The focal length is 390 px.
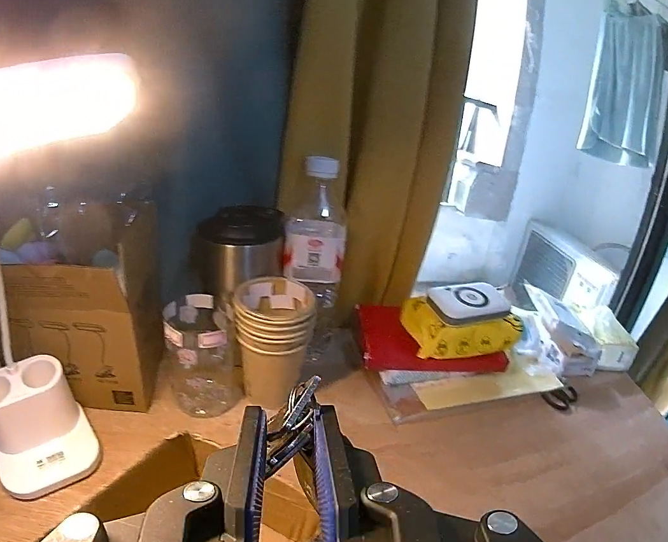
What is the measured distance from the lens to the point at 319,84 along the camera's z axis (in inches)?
13.37

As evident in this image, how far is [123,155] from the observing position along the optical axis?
0.316 m

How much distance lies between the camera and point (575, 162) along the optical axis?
2075 millimetres

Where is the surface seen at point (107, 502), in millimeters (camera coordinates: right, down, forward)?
(-143, 147, 189)

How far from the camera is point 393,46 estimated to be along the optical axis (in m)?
0.339

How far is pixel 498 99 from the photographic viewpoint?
6.457ft

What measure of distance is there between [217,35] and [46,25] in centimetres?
17.4

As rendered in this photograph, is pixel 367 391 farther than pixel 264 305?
Yes

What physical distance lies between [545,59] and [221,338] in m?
2.343

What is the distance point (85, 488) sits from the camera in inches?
9.43

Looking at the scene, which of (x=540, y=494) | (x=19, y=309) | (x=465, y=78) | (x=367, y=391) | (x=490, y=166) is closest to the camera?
(x=19, y=309)

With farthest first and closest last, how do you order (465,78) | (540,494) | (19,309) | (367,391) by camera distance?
(367,391) → (465,78) → (540,494) → (19,309)

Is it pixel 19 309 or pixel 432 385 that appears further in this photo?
pixel 432 385

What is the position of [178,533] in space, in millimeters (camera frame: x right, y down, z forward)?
(-28, 49, 57)

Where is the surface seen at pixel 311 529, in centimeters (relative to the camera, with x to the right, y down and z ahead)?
(-1.1, 17.4, 22.4)

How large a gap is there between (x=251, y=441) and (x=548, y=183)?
2528 mm

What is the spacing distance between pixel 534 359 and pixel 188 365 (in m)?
0.421

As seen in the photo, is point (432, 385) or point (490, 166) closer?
point (432, 385)

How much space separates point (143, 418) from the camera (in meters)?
0.325

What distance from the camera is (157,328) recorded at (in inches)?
15.11

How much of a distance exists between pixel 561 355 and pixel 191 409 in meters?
0.459

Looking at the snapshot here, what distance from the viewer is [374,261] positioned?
472mm

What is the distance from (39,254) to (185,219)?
0.499 ft
